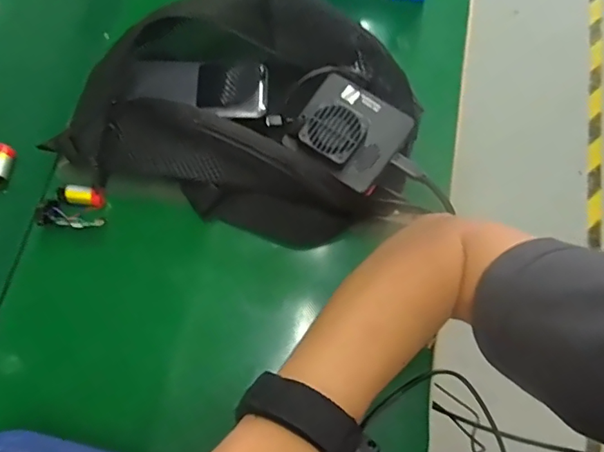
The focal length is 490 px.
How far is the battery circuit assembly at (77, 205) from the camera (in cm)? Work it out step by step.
Endpoints: (35, 212), (106, 221)
Real size ≈ 5.9 cm
Size in pixels = √((106 - 35)² + (221 - 212)²) = 72 px
Depth = focal length · real size / size in pixels = 490 · 5.9 / 72 = 40.2 cm
